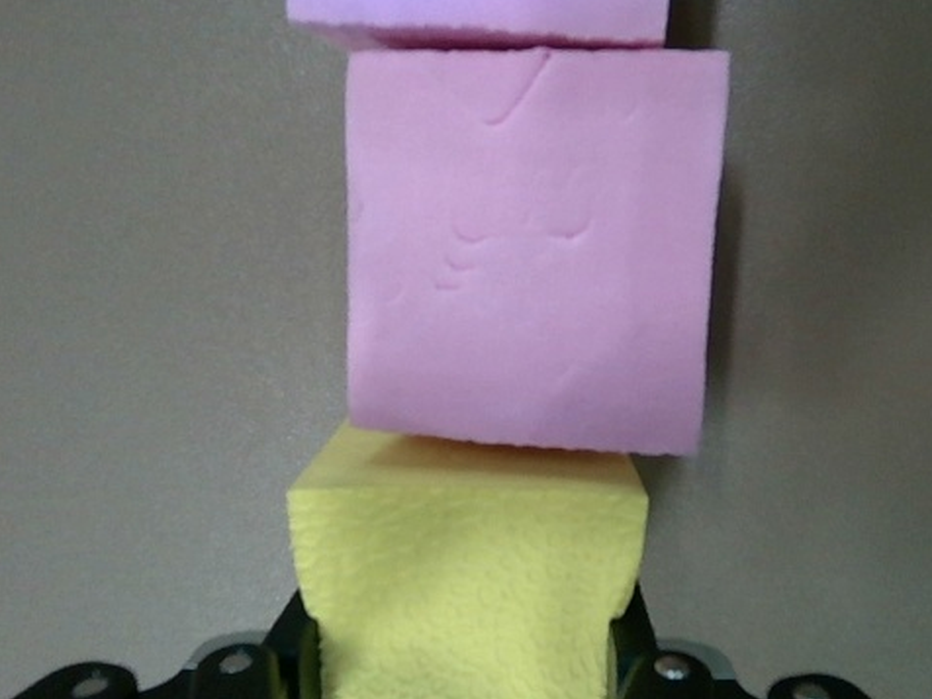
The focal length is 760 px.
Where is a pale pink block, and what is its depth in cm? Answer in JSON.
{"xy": [535, 188], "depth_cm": 11.9}
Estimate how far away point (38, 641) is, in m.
0.200
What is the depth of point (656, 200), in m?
0.117
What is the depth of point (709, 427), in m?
0.183
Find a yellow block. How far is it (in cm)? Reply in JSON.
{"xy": [468, 570], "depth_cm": 12.4}
